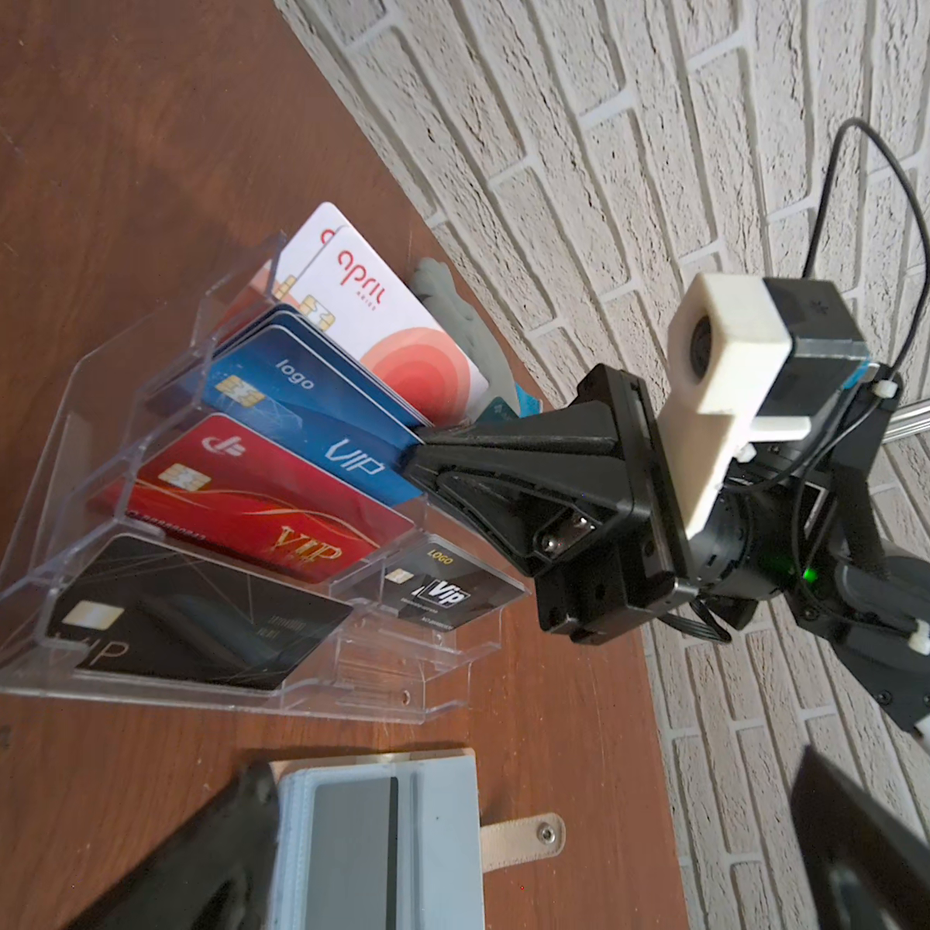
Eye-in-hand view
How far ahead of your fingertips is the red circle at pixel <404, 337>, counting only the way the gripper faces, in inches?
5
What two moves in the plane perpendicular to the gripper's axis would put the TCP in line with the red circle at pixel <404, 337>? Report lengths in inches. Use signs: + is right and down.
-2, -2
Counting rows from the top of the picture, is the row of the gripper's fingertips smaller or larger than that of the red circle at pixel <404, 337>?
larger
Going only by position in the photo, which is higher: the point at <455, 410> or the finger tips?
the point at <455, 410>
